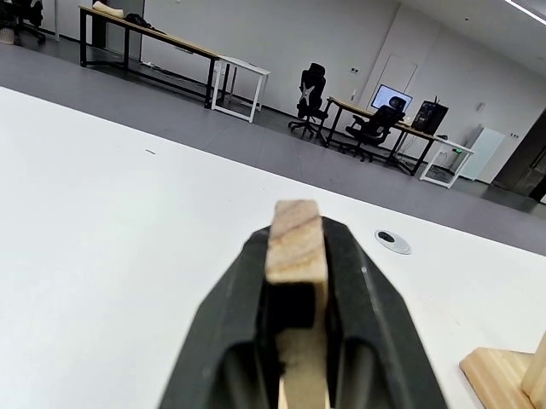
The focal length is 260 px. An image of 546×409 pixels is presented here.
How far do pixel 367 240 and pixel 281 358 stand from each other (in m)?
0.345

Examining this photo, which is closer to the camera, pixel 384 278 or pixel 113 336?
pixel 384 278

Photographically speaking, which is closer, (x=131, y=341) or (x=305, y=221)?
(x=305, y=221)

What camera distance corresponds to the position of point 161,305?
191mm

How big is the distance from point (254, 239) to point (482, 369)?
0.256 metres

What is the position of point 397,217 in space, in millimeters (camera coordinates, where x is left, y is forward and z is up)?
(-219, 510, 0)

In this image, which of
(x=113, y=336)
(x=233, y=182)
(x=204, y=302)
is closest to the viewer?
(x=204, y=302)

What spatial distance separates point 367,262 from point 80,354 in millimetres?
176

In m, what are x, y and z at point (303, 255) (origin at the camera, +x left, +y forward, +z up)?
(-0.004, 0.065, -0.009)

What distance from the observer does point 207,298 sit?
63 mm

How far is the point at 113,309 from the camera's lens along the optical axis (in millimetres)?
177

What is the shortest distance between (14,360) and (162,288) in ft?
0.282

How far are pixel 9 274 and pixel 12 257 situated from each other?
0.055ft

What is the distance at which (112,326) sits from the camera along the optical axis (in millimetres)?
167

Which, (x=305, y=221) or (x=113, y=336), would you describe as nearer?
(x=305, y=221)

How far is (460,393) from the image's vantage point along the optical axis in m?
0.215

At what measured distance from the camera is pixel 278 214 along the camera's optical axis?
8.0 centimetres

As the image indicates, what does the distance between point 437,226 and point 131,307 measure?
0.557 m

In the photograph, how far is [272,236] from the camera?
0.072m

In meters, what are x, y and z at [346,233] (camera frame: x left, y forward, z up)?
(-0.017, 0.074, -0.004)

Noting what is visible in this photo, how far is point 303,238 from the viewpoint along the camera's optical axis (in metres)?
0.070

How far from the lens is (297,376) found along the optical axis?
0.234 ft

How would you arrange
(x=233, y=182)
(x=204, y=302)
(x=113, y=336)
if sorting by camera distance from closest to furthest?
1. (x=204, y=302)
2. (x=113, y=336)
3. (x=233, y=182)
